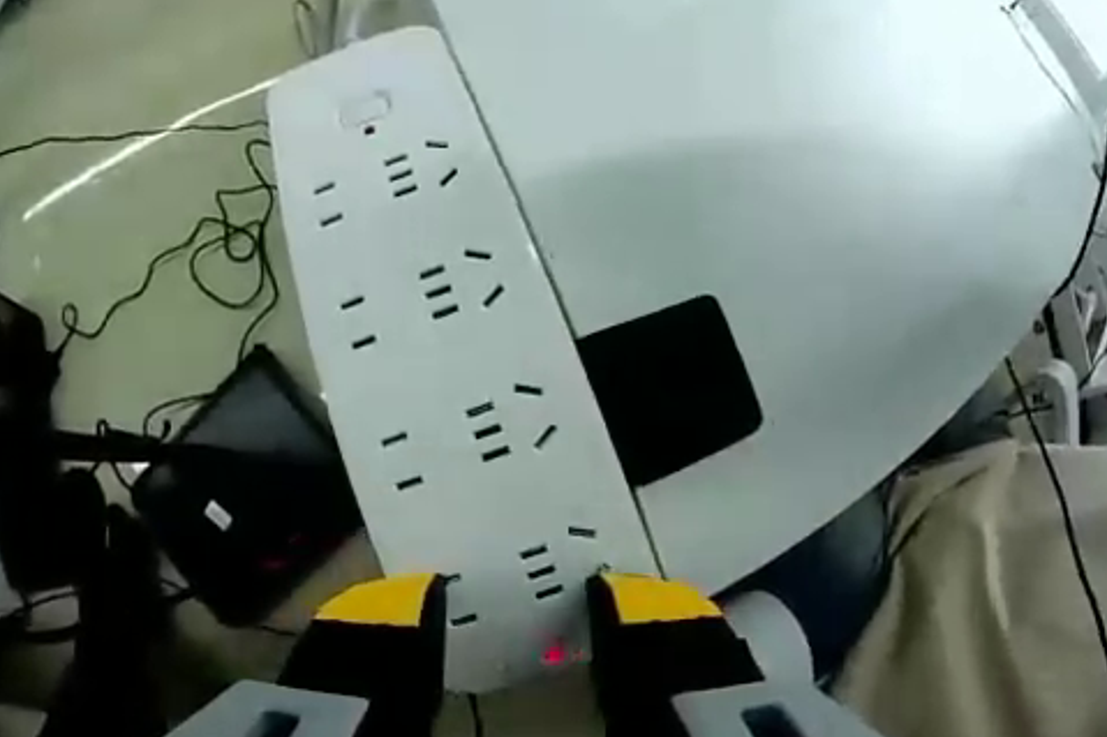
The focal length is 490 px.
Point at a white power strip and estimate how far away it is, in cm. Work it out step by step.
Location: (472, 442)
Edges: (330, 404), (563, 315)
Span in pixels = √((563 − 330)² + (404 − 315)²) = 249 px
Actual span ≈ 7.1 cm
Depth = focal length × actual span / span in pixels = 490 × 7.1 / 249 = 14.0 cm
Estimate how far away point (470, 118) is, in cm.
15.0
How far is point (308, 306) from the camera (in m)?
0.137
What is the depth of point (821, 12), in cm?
21.9
